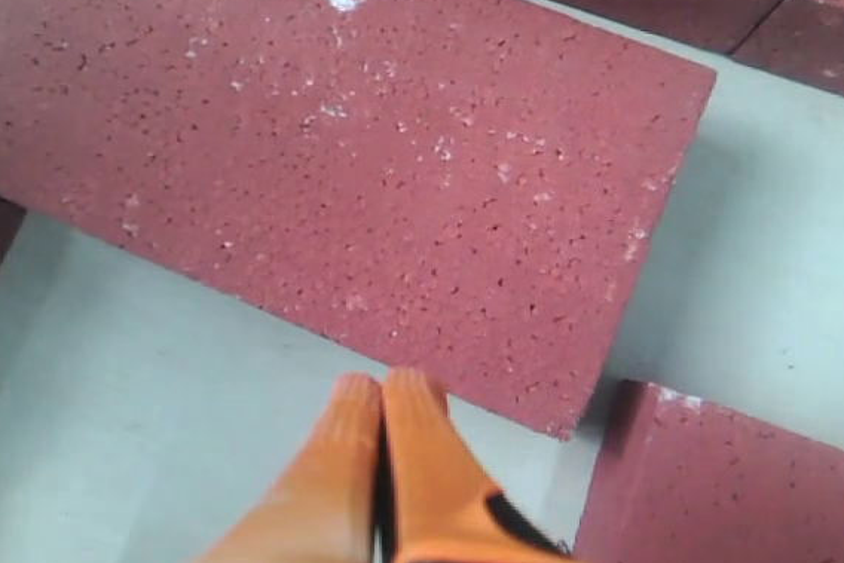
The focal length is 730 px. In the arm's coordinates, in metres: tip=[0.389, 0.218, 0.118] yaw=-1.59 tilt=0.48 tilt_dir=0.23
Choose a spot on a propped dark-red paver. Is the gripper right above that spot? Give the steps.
Propped dark-red paver: pixel (812, 40)
Going straight down, the gripper lands at: (418, 377)
Offset right in the image ~ 0.122 m
Offset up in the image ~ 0.107 m
Image right, in the arm's axes = (cos(yaw), sin(yaw)) = (cos(-1.59), sin(-1.59)) = (-0.019, -1.000)
Image up, in the arm's axes = (-sin(yaw), cos(yaw)) = (1.000, -0.019)
Move = offset right * image right + offset up * image up = 0.122 * (-0.019, -1.000) + 0.107 * (1.000, -0.019) = (0.105, -0.124) m
New position = tip + move = (0.389, 0.218) + (0.105, -0.124) = (0.494, 0.094) m
Distance to move = sqrt(0.105**2 + (-0.124)**2) = 0.162 m
Lined up (within 0.02 m)? 0.162 >= 0.02, so no
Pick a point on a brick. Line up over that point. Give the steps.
Brick: pixel (418, 162)
Going straight down, the gripper lands at: (418, 377)
Offset right in the image ~ -0.001 m
Offset up in the image ~ 0.063 m
Image right, in the arm's axes = (cos(yaw), sin(yaw)) = (cos(-1.59), sin(-1.59)) = (-0.019, -1.000)
Image up, in the arm's axes = (-sin(yaw), cos(yaw)) = (1.000, -0.019)
Move = offset right * image right + offset up * image up = -0.001 * (-0.019, -1.000) + 0.063 * (1.000, -0.019) = (0.063, 0.000) m
New position = tip + move = (0.389, 0.218) + (0.063, 0.000) = (0.452, 0.218) m
Distance to move = sqrt(0.063**2 + 0.000**2) = 0.063 m
Lined up to begin with (within 0.02 m)? 0.063 >= 0.02, so no
